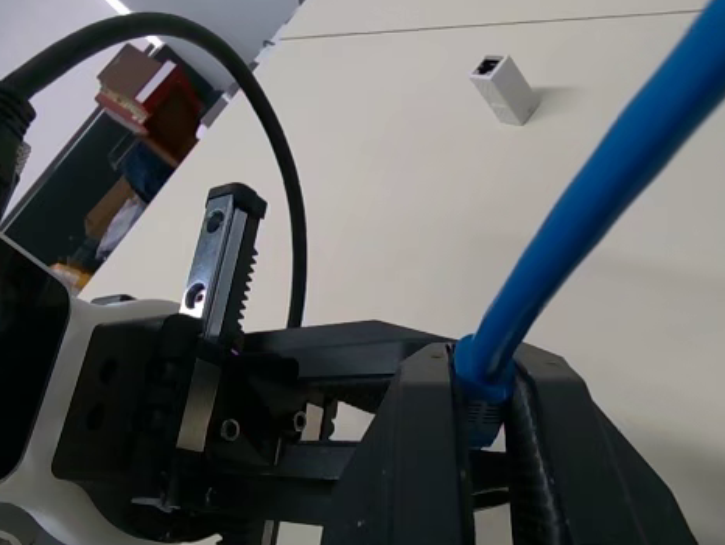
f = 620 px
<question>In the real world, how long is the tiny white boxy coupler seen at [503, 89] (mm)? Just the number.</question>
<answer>40</answer>
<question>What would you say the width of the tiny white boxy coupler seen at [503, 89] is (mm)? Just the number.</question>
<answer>22</answer>
